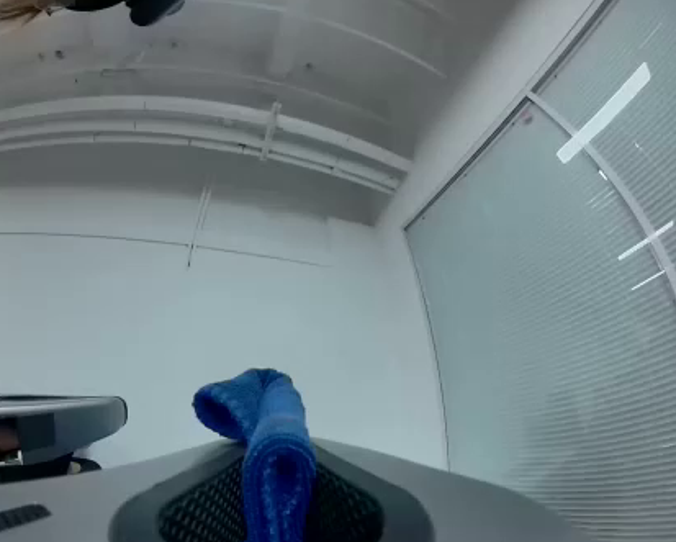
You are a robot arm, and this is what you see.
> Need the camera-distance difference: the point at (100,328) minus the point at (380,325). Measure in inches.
I'd say -30.0 inches.
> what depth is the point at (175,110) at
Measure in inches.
Approximately 43.6 inches.
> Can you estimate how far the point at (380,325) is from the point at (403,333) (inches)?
About 5.9 inches, straight-line.
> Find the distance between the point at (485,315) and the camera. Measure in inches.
I'd say 43.7 inches.
